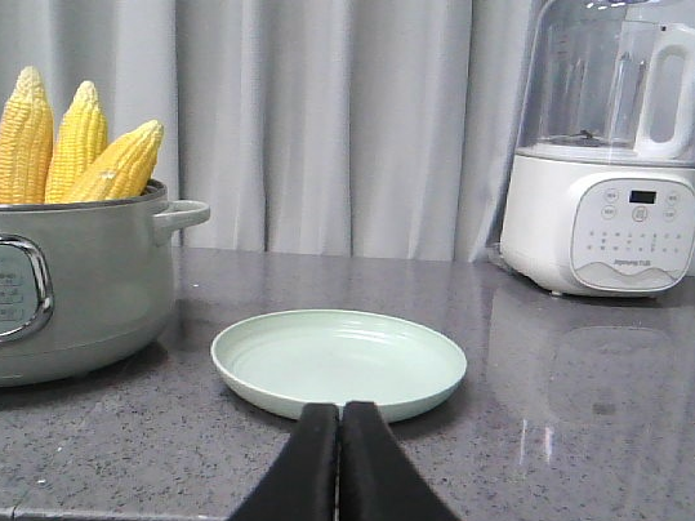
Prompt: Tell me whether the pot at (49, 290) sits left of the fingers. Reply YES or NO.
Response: YES

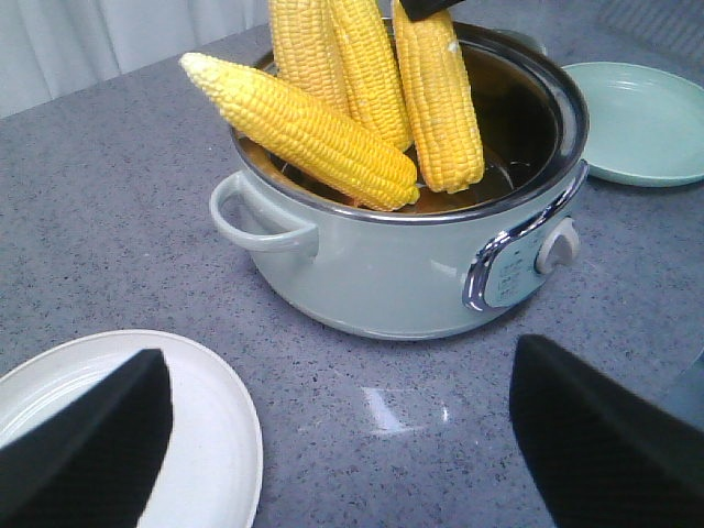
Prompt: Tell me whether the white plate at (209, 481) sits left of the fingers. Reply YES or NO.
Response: YES

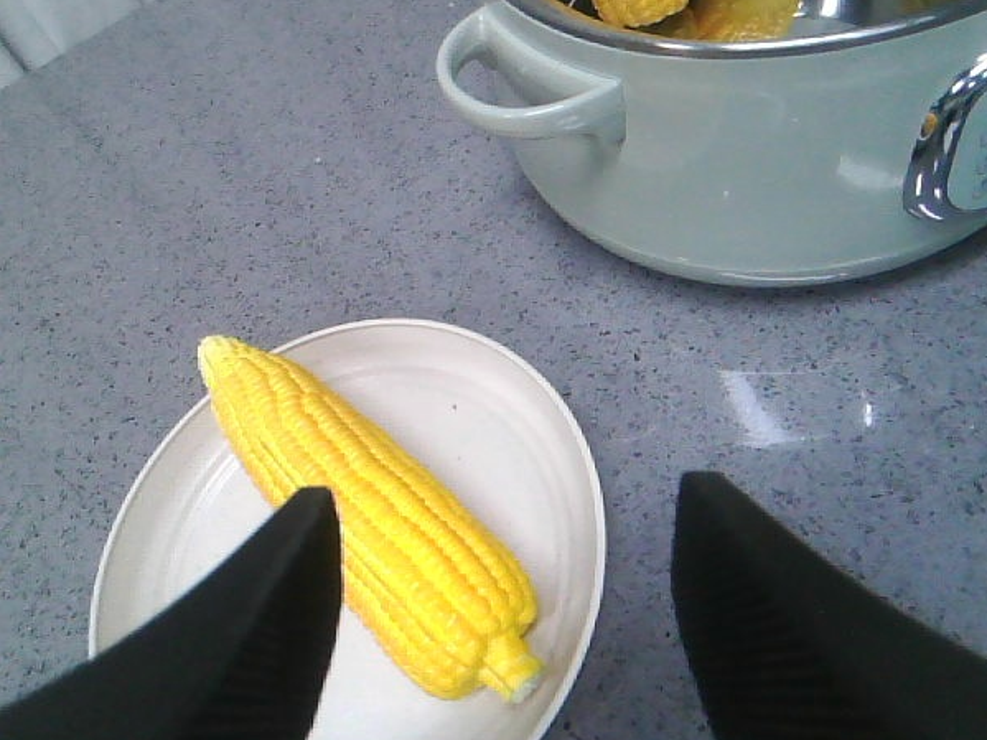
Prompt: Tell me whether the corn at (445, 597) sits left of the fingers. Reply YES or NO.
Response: YES

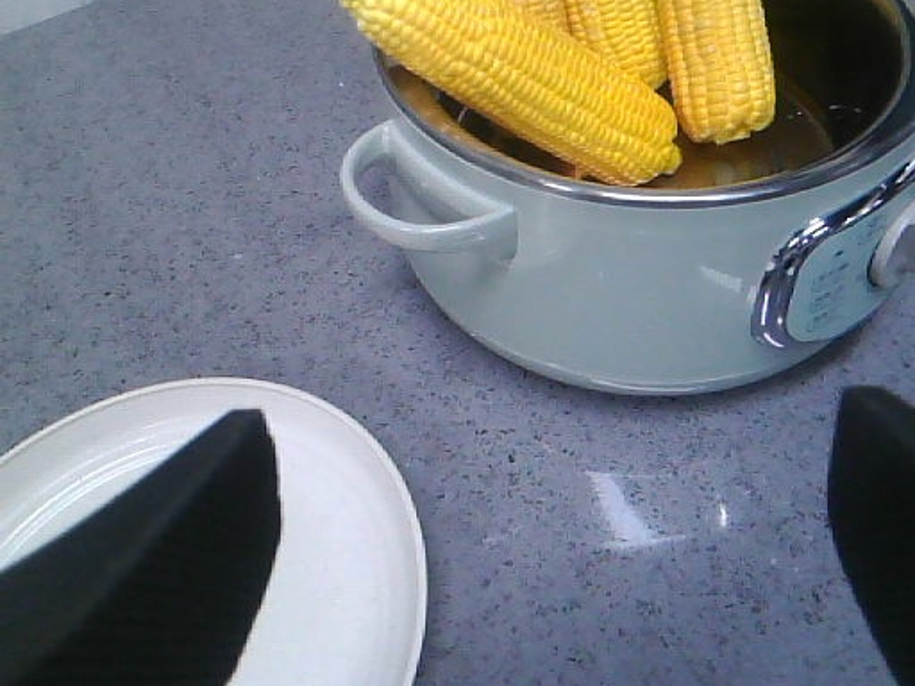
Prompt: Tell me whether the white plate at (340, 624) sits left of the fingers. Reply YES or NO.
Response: YES

